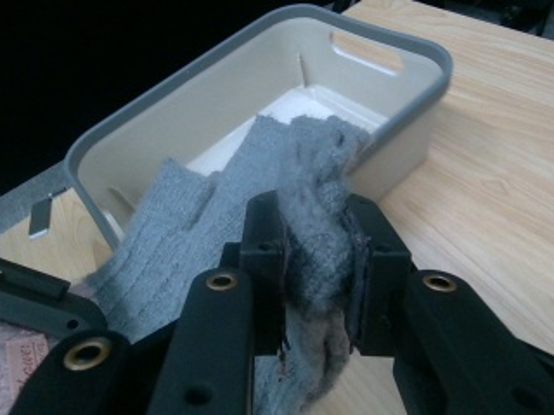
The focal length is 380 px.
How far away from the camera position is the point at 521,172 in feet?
0.983

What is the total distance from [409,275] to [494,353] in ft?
0.076

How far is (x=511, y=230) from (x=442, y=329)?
0.844 ft

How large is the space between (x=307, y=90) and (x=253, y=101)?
63mm

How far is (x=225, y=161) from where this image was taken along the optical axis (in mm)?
378

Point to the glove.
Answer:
[199, 215]

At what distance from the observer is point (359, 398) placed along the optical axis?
23.0 centimetres

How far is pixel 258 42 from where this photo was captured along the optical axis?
0.368 meters

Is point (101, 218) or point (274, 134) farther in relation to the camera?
point (101, 218)

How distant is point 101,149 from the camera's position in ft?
1.052

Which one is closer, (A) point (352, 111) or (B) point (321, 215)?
(B) point (321, 215)

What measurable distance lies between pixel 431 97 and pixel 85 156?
272 millimetres

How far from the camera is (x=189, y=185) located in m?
0.161

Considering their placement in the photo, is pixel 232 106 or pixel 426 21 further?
pixel 426 21

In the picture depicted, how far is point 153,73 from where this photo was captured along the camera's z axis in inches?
40.92

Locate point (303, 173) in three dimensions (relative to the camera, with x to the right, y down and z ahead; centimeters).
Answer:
(0.8, -1.0, 11.3)

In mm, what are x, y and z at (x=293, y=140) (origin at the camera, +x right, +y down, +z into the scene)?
(6, -23, 129)

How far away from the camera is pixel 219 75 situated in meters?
0.359
